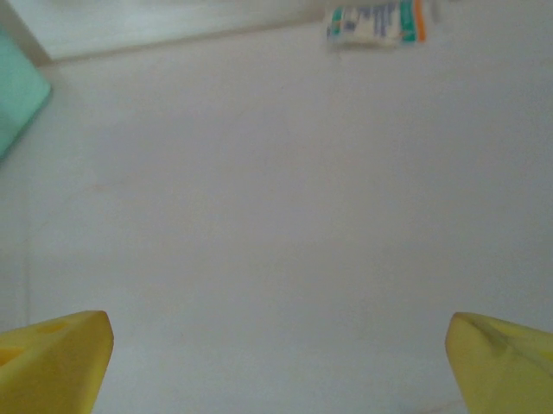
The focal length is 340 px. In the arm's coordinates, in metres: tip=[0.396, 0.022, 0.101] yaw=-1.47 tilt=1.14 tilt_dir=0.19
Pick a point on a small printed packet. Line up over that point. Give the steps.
Small printed packet: pixel (378, 21)
Going straight down, the gripper lands at: (313, 389)
Gap right in the image ≈ 0.090 m
Gap up in the image ≈ 0.336 m
Image right, in the arm's axes = (cos(yaw), sin(yaw)) = (cos(-1.47), sin(-1.47)) = (0.101, -0.995)
Image up, in the arm's axes = (-sin(yaw), cos(yaw)) = (0.995, 0.101)
Move = gap right · image right + gap up · image up = 0.090 · (0.101, -0.995) + 0.336 · (0.995, 0.101) = (0.343, -0.056) m
Goal = tip + move = (0.396, 0.022) + (0.343, -0.056) = (0.739, -0.034) m
Length of the move = √(0.343² + (-0.056)²) = 0.348 m
Already lined up (within 0.02 m)? 0.348 ≥ 0.02, so no
